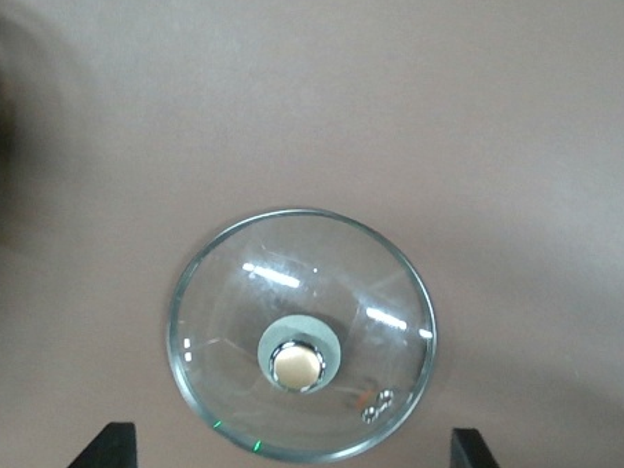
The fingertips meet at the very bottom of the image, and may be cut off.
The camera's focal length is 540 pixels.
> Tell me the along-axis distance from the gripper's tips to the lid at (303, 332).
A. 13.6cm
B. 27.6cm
B
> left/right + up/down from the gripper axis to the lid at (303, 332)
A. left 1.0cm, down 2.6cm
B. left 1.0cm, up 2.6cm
A
